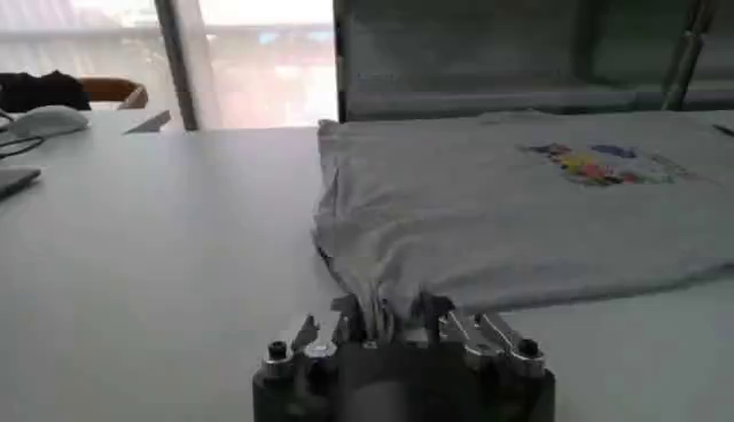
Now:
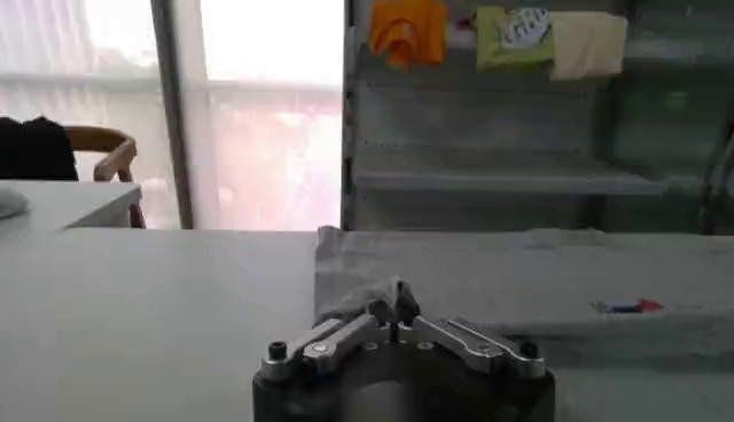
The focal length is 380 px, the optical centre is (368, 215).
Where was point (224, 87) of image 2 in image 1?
[220, 31]
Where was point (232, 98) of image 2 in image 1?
[229, 40]
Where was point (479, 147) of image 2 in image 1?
[466, 72]
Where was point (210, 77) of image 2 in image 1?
[206, 22]
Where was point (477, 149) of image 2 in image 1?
[464, 75]
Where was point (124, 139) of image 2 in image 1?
[135, 87]
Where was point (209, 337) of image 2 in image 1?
[249, 176]
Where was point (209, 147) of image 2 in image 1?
[212, 90]
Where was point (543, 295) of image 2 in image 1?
[483, 150]
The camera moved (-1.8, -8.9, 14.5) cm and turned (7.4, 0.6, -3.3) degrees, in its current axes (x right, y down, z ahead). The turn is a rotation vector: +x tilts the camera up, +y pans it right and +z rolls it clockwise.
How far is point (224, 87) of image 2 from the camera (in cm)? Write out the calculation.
Match in image 1: (220, 31)
Lens distortion: small
Without the rotation = (220, 31) rotated by (-7.4, -0.6, 3.3) degrees = (232, 80)
Shift in x = 232 - 224 = 8 px, too small to triangulate
Estimated depth ~ 149.6 cm
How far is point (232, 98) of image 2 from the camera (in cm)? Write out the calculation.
Match in image 1: (229, 40)
Lens distortion: small
Without the rotation = (229, 40) rotated by (-7.4, -0.6, 3.3) degrees = (240, 89)
Shift in y = 89 - 98 = -9 px, too small to triangulate
Estimated depth ~ 150.7 cm
